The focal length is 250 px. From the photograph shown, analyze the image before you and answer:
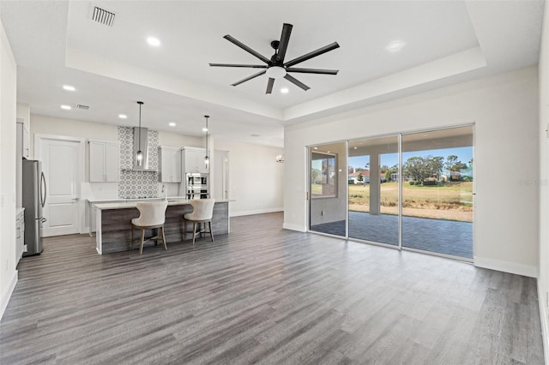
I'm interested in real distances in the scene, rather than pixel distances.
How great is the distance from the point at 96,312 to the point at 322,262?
299 centimetres

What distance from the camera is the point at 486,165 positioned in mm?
3869

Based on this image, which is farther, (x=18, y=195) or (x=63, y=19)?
(x=18, y=195)

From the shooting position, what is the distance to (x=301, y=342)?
204cm

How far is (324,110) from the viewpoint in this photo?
5594 mm

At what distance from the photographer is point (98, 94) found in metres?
4.61

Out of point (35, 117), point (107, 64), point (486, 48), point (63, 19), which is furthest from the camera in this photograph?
point (35, 117)

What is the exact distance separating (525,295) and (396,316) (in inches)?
69.6

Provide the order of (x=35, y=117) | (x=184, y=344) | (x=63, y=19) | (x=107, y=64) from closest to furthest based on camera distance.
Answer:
(x=184, y=344) < (x=63, y=19) < (x=107, y=64) < (x=35, y=117)

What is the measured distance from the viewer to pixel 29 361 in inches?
71.6

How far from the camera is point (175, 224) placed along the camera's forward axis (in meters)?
5.54

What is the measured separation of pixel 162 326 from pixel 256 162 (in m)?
8.66

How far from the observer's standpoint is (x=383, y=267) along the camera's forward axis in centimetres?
383

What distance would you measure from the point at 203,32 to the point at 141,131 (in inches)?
205

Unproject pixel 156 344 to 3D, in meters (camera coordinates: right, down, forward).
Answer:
(-0.95, 1.30, 2.02)

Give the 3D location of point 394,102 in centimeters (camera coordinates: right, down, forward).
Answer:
(232, -156, 488)

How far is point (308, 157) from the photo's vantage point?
6.64 meters

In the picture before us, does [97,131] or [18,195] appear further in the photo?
[97,131]

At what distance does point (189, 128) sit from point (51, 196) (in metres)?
3.73

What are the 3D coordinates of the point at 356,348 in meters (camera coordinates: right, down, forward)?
(0.65, 1.31, 1.98)

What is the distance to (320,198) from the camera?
6664 mm

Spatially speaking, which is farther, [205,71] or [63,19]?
[205,71]

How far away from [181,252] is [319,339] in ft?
11.0
